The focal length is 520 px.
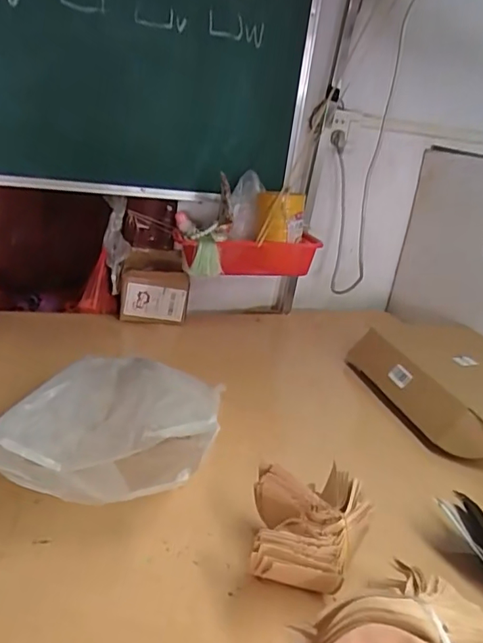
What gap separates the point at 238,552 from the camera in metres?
0.604

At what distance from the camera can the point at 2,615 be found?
492mm

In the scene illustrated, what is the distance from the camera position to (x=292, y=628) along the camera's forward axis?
1.728 ft

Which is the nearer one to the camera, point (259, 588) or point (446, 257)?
point (259, 588)

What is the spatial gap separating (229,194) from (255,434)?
0.522 metres

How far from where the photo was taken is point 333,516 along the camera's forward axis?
0.584 metres

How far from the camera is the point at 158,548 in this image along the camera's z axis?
0.593 m

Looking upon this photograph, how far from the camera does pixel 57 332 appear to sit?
1.080m

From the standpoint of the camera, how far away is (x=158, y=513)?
63.8 centimetres

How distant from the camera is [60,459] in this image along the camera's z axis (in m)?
0.599

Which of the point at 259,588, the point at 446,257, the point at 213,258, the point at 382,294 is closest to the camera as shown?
the point at 259,588

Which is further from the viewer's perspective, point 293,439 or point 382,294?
point 382,294

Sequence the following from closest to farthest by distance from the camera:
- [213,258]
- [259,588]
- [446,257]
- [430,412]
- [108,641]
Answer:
[108,641]
[259,588]
[430,412]
[213,258]
[446,257]

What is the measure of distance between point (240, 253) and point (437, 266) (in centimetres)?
59.2

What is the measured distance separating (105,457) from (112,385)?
150 mm

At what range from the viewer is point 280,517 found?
0.601 metres

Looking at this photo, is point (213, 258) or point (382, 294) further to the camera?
point (382, 294)

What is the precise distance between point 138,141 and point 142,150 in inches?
1.08

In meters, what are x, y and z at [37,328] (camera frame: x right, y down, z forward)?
(-0.425, 0.014, 1.087)

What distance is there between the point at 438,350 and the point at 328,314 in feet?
1.082

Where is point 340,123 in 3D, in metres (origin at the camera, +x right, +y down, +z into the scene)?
(0.244, -0.490, 1.292)

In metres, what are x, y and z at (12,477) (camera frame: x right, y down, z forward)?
(-0.251, 0.171, 0.570)

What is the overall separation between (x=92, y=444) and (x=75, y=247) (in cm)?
90.8
